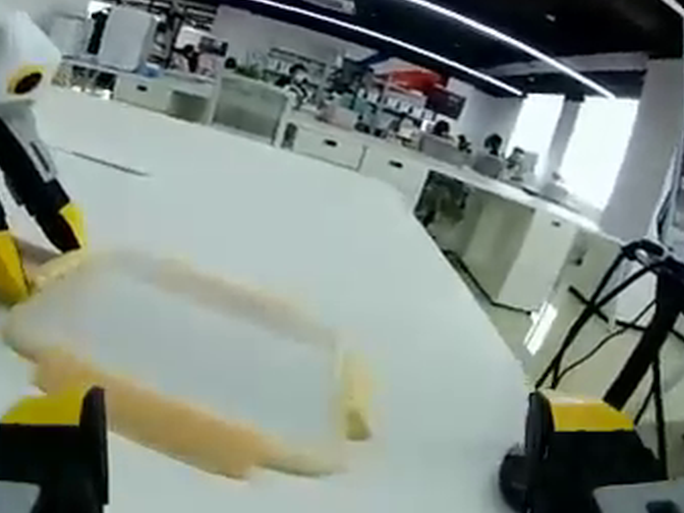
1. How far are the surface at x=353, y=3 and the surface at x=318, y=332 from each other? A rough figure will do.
approximately 5.1 m
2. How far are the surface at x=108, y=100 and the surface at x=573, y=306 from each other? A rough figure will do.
approximately 4.0 m
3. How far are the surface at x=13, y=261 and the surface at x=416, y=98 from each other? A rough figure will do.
approximately 5.1 m
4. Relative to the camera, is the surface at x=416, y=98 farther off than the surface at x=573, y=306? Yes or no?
yes
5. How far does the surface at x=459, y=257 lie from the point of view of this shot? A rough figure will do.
approximately 3.5 m
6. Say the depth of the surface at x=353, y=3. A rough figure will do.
approximately 4.4 m
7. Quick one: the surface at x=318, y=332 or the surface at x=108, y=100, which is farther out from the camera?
the surface at x=108, y=100
